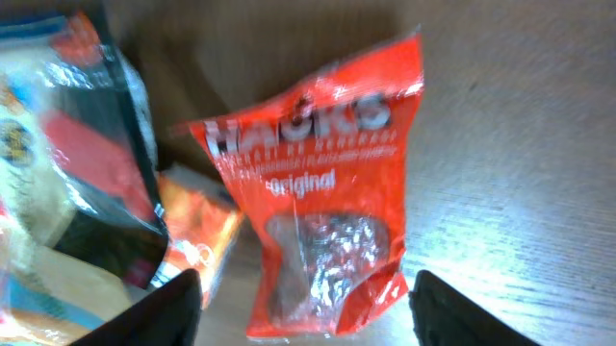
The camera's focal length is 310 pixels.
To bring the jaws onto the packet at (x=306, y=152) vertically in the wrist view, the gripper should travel 2.1 cm up.
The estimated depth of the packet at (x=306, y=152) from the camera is 14.2 cm.
